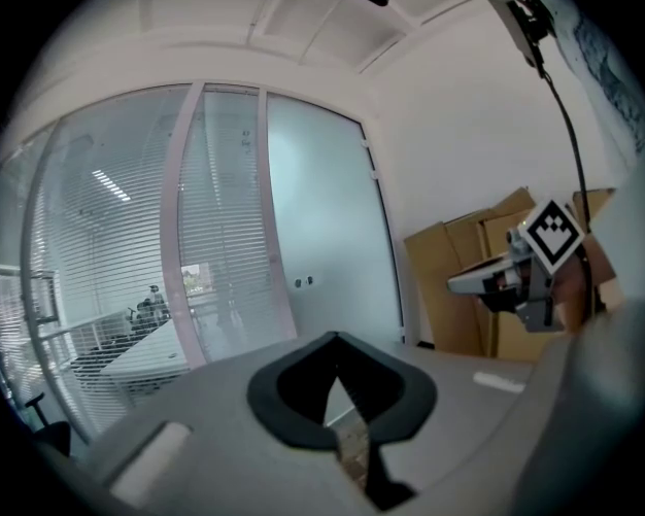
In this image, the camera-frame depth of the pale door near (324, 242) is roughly 83.2 centimeters.
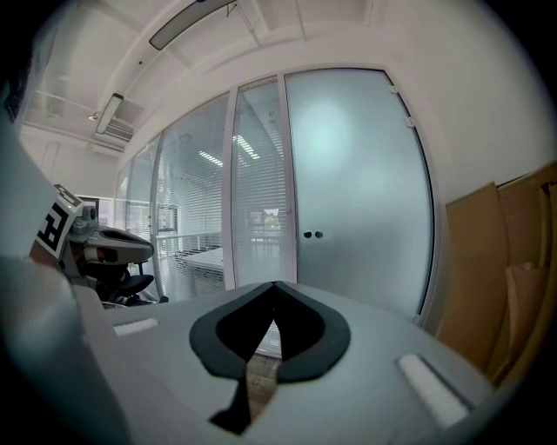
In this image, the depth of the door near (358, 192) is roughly 63.8 centimeters.
